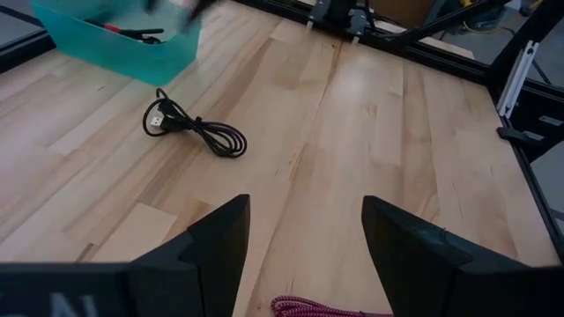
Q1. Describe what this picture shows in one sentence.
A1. Two black gripper fingers reach over a light wooden tabletop with a bundled black cable, a teal bin at the upper left, and a reddish cord at the bottom edge.

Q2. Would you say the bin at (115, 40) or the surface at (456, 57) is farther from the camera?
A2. surface at (456, 57)

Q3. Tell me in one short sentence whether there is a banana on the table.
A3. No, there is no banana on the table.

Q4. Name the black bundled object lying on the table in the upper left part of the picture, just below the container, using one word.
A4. Cable

